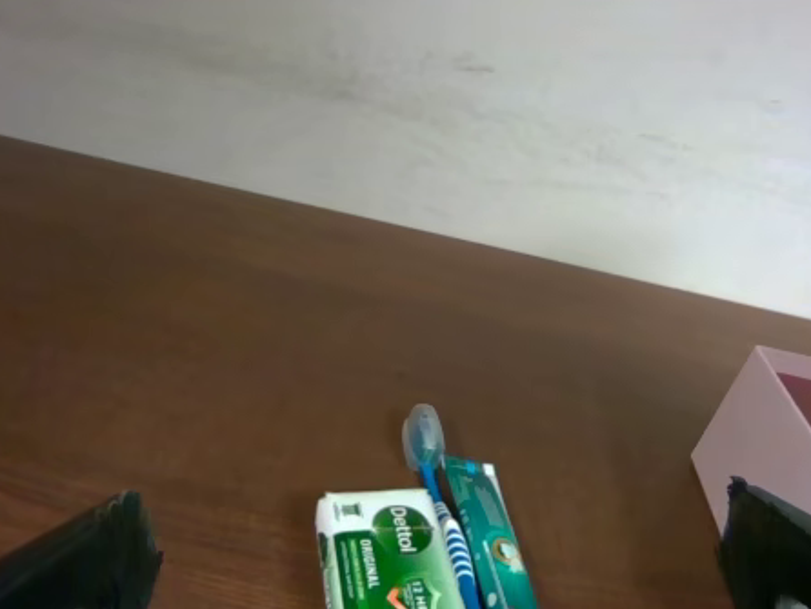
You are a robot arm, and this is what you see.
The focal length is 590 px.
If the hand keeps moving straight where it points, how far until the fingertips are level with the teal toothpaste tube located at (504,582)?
4.5 inches

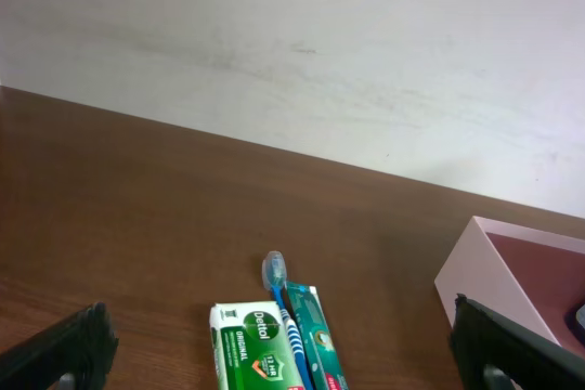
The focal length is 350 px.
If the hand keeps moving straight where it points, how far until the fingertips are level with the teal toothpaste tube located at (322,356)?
4.4 inches

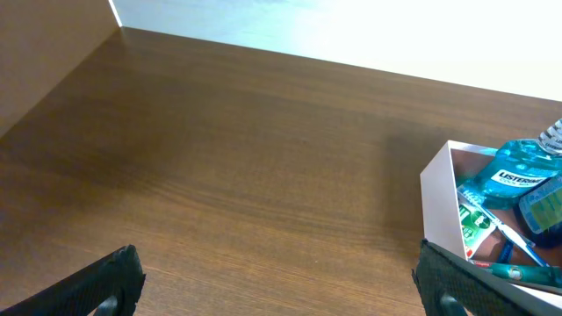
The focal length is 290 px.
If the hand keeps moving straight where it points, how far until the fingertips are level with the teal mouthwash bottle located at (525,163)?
9.5 inches

